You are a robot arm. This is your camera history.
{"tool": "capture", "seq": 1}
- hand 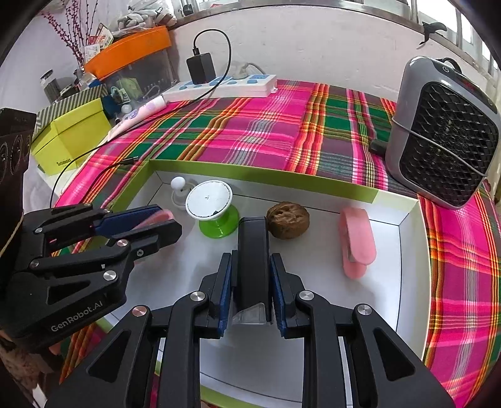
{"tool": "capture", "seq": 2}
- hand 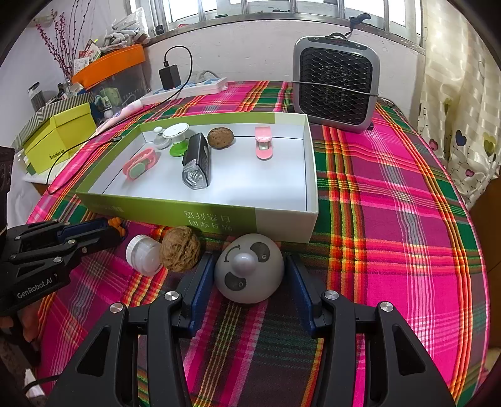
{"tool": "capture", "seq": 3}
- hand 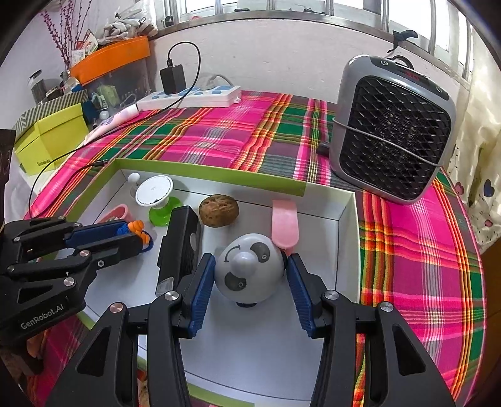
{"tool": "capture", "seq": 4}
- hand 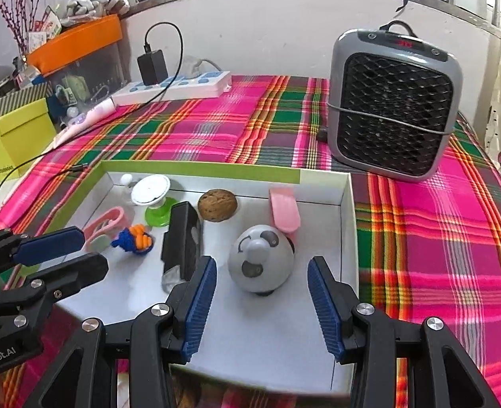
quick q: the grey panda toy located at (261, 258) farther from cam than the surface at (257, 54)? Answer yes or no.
No.
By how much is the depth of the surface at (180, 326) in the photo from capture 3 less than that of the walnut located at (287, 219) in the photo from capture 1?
58 millimeters.
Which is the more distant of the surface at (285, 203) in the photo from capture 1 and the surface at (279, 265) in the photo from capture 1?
The surface at (285, 203) in the photo from capture 1.
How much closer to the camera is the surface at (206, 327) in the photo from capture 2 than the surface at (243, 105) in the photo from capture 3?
225 millimeters.
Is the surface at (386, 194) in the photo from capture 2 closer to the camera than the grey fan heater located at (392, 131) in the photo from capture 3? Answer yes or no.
No.
